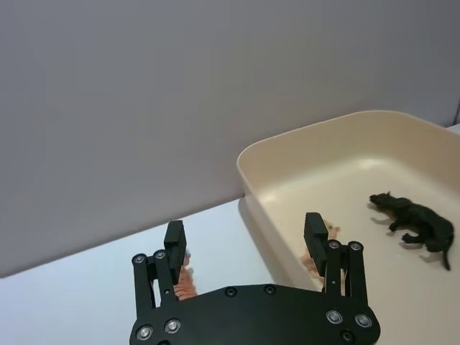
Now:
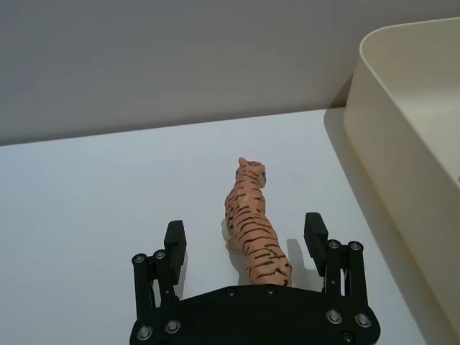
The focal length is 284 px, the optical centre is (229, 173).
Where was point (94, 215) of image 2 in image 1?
[63, 304]
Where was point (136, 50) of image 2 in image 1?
[83, 180]
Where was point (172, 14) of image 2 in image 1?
[103, 155]
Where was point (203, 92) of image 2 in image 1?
[137, 197]
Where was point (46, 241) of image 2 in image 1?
[24, 334]
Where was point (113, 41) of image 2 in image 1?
[67, 178]
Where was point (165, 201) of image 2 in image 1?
[118, 282]
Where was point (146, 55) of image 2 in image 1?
[91, 182]
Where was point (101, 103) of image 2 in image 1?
[63, 220]
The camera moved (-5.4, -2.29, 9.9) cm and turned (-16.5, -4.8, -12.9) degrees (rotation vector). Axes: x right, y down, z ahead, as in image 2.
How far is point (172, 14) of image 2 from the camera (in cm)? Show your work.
Same point in image 1: (103, 155)
Lens distortion: small
With the camera's turn undone = (103, 155) rotated by (16.5, 4.8, 12.9) degrees = (139, 45)
Parallax in x = 139 - 172 = -33 px
Pixels from centre = 139 - 229 = -90 px
Depth = (focal length * move right - pixels from centre * move ahead) / parallax = (284 * (-5.4) - (-90) * 9.9) / (-33) = (-1533.6 - (-891)) / (-33) = -642.6 / (-33) = 19.5 cm
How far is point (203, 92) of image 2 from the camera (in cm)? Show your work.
Same point in image 1: (137, 197)
Lens distortion: small
With the camera's turn undone = (137, 197) rotated by (16.5, 4.8, 12.9) degrees = (167, 97)
Parallax in x = 167 - 203 = -36 px
Pixels from centre = 167 - 229 = -62 px
Depth = (focal length * move right - pixels from centre * move ahead) / parallax = (284 * (-5.4) - (-62) * 9.9) / (-36) = (-1533.6 - (-613.8)) / (-36) = -919.8 / (-36) = 25.5 cm
